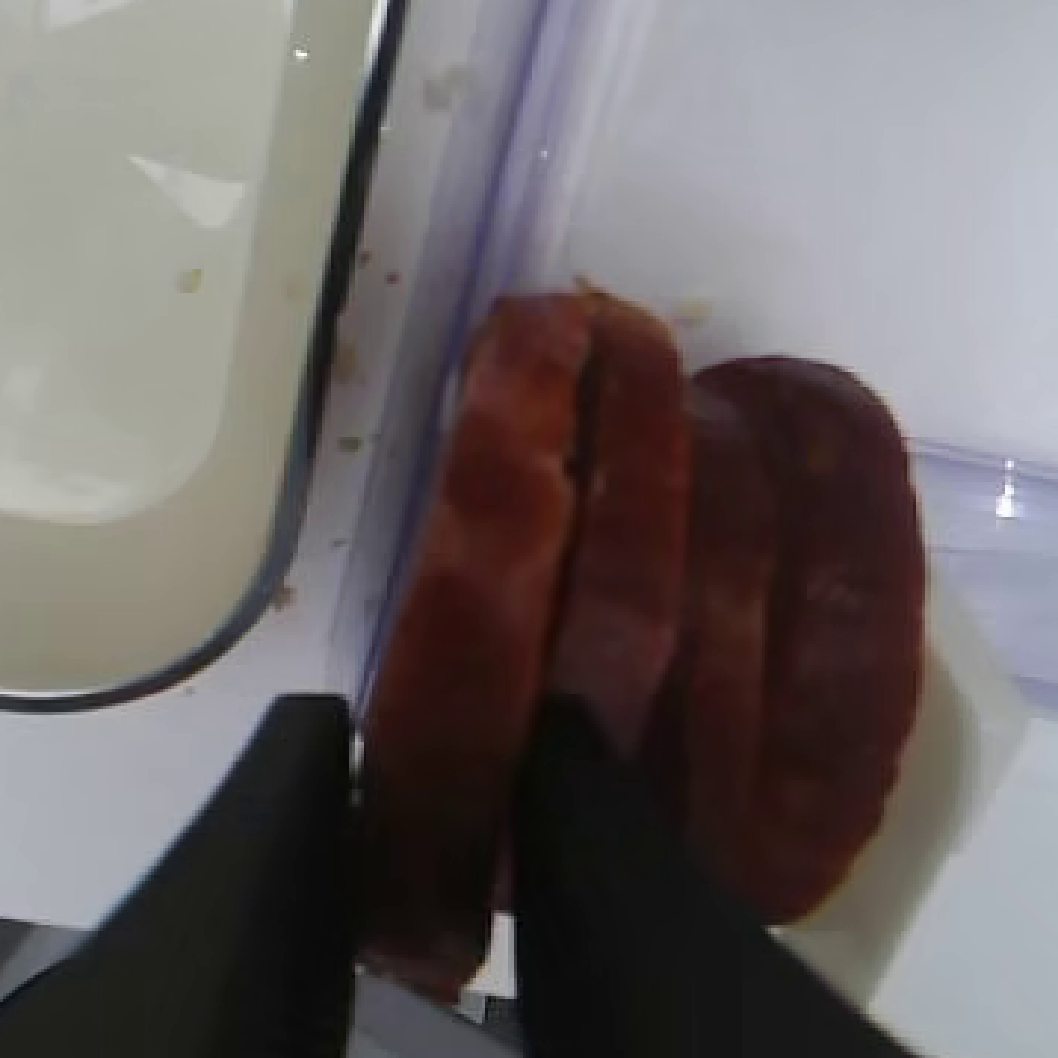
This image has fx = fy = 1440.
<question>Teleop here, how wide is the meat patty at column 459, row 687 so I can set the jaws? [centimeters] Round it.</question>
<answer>1 centimeter.</answer>
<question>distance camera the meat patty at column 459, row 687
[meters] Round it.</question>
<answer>0.11 meters.</answer>
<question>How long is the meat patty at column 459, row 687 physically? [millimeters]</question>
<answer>57 millimeters.</answer>
